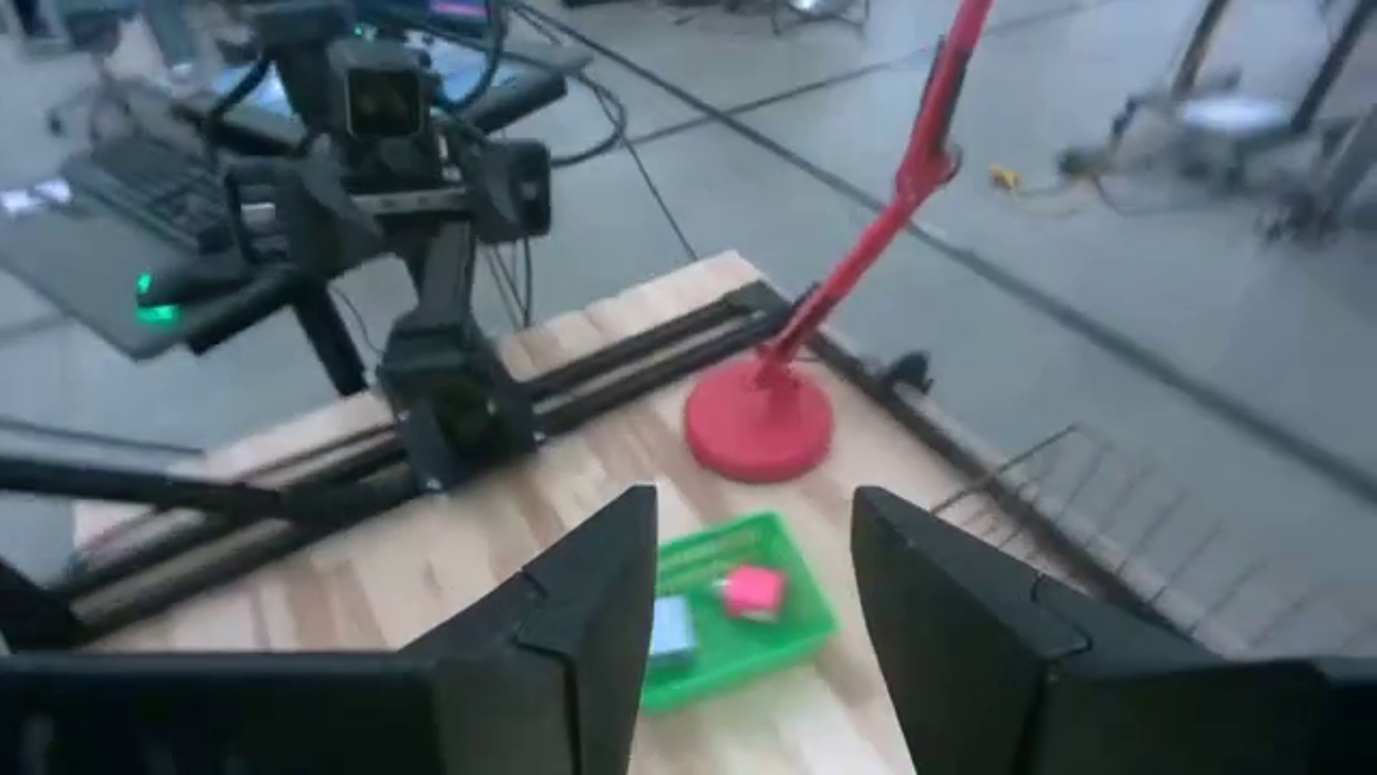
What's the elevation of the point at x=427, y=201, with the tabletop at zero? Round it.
~0.32 m
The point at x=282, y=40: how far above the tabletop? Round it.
~0.40 m
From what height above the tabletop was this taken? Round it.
~0.52 m
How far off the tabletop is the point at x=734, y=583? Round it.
~0.03 m
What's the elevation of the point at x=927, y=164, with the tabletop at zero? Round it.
~0.24 m
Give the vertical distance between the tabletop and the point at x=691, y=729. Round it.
~0.00 m
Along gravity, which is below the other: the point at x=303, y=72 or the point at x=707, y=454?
the point at x=707, y=454
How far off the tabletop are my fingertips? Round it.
~0.43 m
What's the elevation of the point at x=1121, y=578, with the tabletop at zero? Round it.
~0.02 m
